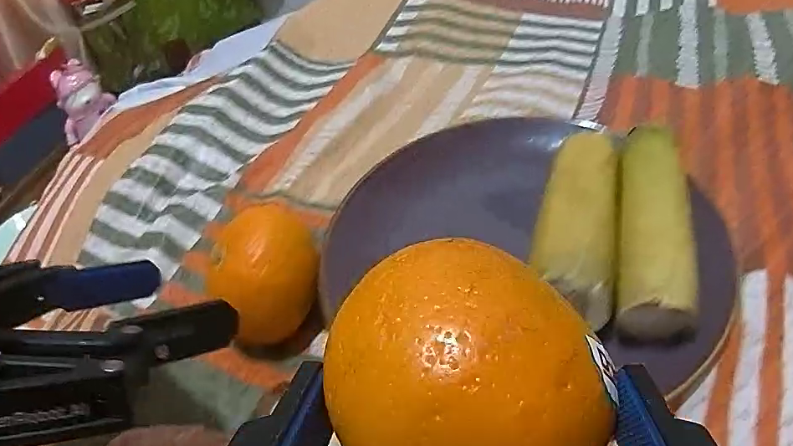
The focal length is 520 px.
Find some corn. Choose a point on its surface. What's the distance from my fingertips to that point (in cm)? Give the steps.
Where the fingertips would meet: pixel (473, 389), depth ≈ 12.9 cm
Corn: pixel (575, 230), depth ≈ 21.4 cm
Forward = object depth − fingertip depth = 21.4 − 12.9 = 8.5 cm
Right of the fingertips ≈ 4.3 cm
Down from the fingertips ≈ -4.3 cm
Total distance = √(forward² + right² + down²) = √(8.5² + 4.3² + (-4.3)²) = 10.5 cm
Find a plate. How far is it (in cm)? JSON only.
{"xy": [473, 181], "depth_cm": 28.5}
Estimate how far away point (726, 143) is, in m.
0.291
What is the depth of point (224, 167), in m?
0.342
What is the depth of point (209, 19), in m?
1.330
